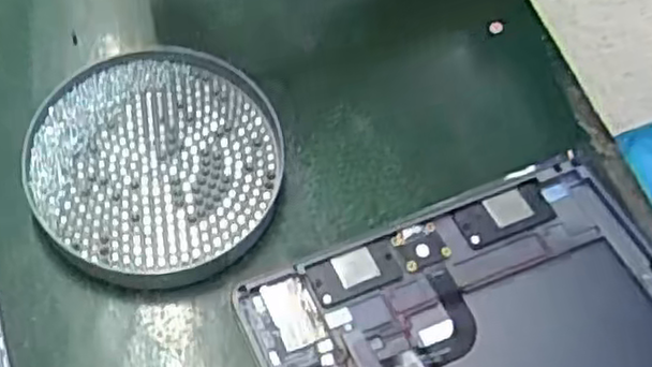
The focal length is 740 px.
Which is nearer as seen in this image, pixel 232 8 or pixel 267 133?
pixel 267 133

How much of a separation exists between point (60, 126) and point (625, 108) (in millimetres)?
1135

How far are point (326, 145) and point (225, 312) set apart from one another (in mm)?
95

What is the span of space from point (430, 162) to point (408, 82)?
0.047 metres

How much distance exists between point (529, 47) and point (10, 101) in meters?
0.260

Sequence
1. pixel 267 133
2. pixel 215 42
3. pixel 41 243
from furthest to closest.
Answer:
pixel 215 42, pixel 267 133, pixel 41 243

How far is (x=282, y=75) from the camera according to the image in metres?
0.375

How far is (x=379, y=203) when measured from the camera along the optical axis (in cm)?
34.1

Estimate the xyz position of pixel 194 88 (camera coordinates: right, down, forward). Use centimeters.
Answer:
(-6.4, -4.6, 34.9)

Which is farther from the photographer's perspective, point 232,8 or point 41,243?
point 232,8

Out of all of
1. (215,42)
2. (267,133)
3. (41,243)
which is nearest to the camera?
(41,243)

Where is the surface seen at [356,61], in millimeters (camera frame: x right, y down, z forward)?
(13, -62, 387)

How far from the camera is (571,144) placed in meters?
0.363

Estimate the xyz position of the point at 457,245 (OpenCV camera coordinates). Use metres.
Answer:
(0.052, 0.026, 0.331)

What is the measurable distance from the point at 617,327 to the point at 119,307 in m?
0.198

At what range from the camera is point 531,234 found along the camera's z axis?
1.110ft

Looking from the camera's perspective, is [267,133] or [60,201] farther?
[267,133]

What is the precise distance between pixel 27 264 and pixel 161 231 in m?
0.061

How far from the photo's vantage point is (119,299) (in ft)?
0.991

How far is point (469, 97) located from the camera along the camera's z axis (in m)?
0.377

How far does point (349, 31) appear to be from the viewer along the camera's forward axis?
0.397 meters

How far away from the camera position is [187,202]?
1.046 ft

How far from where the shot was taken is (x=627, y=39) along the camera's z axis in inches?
51.81
